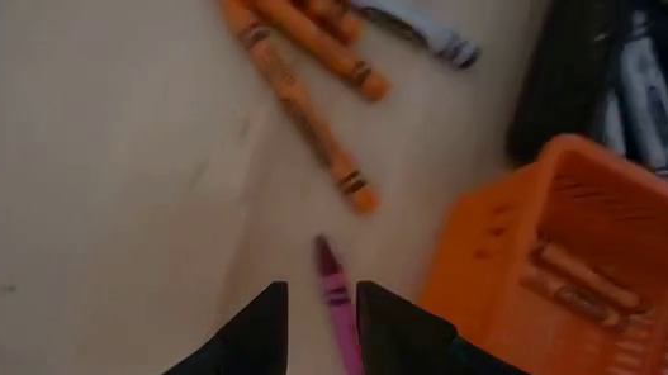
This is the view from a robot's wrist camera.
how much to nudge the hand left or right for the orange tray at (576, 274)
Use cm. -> 10.9 right
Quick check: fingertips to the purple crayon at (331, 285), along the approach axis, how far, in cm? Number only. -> 3.7
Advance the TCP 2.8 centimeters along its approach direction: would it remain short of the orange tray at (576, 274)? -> Yes.
